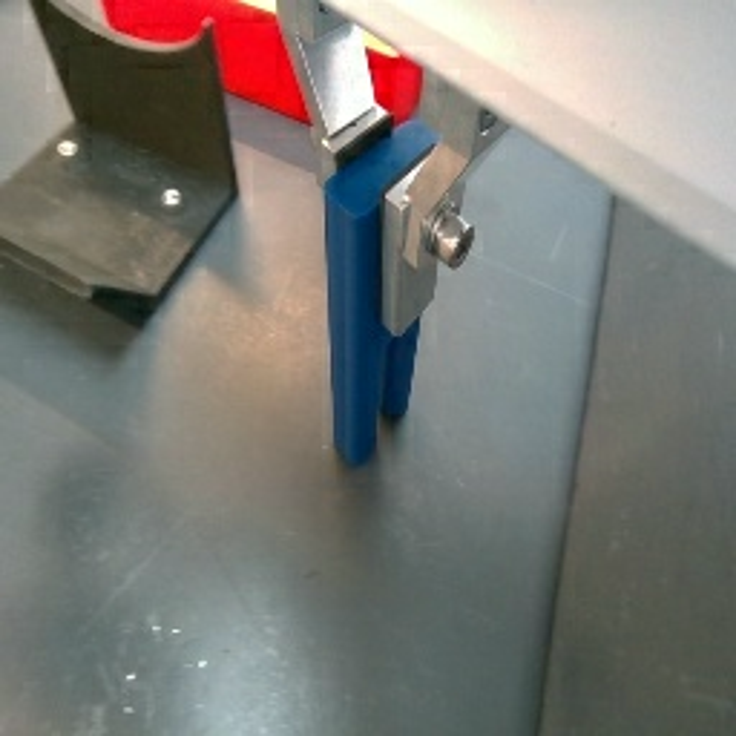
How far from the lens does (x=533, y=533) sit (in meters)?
0.184

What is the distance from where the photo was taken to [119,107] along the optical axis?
0.854ft

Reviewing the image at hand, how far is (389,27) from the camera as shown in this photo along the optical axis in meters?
0.081

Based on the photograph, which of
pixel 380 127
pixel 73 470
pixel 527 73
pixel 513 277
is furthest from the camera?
pixel 513 277

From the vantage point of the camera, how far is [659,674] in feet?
0.428

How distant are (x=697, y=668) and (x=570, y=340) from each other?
12.9 cm

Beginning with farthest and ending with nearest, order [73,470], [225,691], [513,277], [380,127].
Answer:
[513,277]
[73,470]
[225,691]
[380,127]

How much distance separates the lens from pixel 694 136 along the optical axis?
0.057 meters

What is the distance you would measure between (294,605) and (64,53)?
0.859 ft

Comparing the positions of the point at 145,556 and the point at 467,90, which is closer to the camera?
the point at 467,90

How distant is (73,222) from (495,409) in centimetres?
23.5

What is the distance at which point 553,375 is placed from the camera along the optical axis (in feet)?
0.720

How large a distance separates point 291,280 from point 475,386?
0.104 m

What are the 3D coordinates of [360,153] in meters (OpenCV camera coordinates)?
(0.000, -0.047, 0.132)

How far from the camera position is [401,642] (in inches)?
6.43

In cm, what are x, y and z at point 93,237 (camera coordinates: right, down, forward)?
(-14.3, -5.3, 23.9)

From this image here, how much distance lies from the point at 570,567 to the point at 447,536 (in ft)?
0.152

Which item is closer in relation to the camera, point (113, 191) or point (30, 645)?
point (30, 645)

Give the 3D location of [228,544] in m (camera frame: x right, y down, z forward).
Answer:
(-0.052, 0.052, 0.177)

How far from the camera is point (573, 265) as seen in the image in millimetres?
254

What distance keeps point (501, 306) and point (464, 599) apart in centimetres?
11.9

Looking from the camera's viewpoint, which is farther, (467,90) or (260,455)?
(260,455)

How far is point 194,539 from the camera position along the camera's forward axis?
17.7 cm
